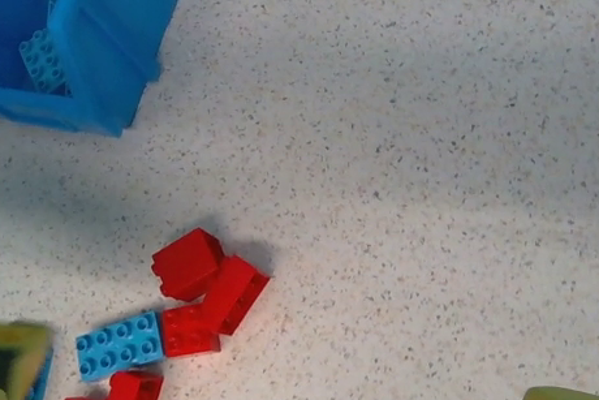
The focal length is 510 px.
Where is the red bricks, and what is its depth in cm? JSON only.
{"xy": [185, 263], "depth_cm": 33.1}
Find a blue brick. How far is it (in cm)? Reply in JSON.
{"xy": [117, 345], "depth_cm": 34.3}
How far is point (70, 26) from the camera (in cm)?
31.6
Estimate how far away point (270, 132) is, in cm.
37.2
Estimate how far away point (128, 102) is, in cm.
39.9
